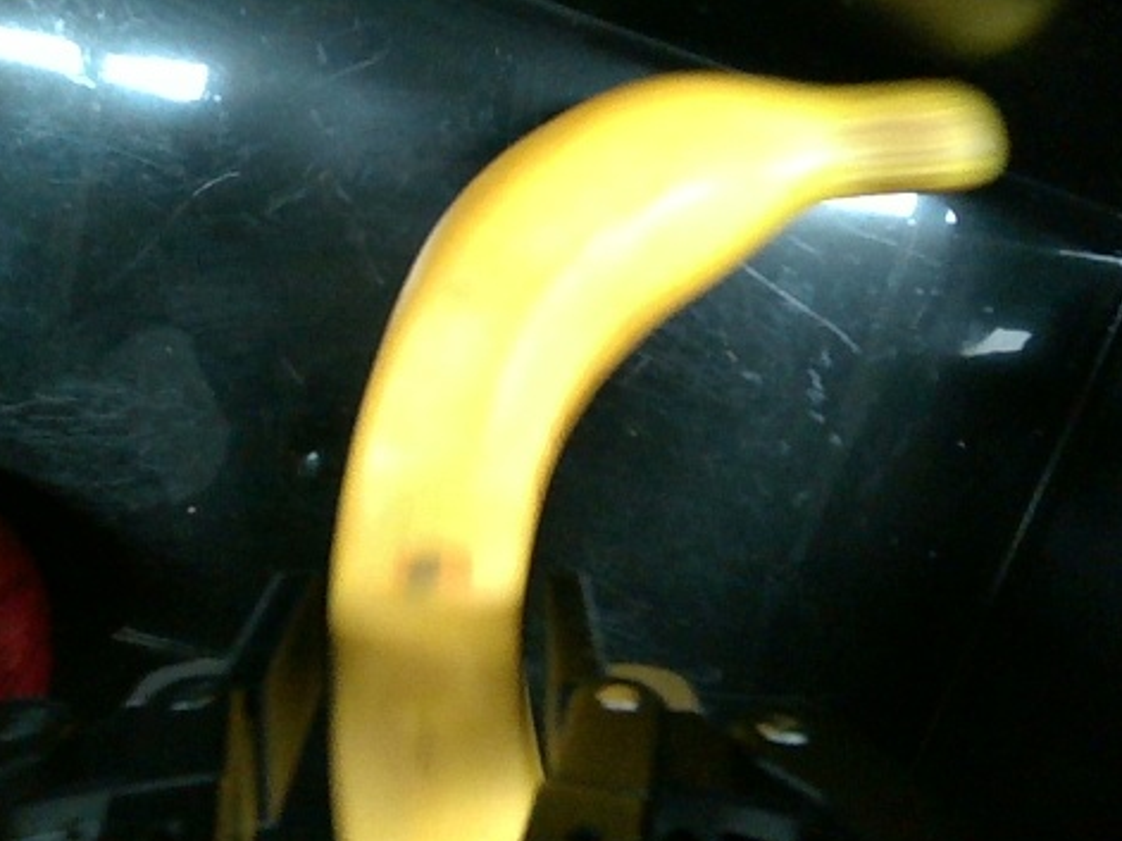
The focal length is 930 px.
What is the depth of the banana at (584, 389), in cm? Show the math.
Physical span ≈ 11.7 cm
Edge pixels: (334, 748), (798, 84)
Span in pixels = √((798 − 334)² + (748 − 84)²) = 810 px
Depth = focal length × physical span / span in pixels = 930 × 11.7 / 810 = 13.4 cm
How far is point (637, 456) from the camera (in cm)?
19.9
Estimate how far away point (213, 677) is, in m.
0.124
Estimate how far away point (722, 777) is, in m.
0.108
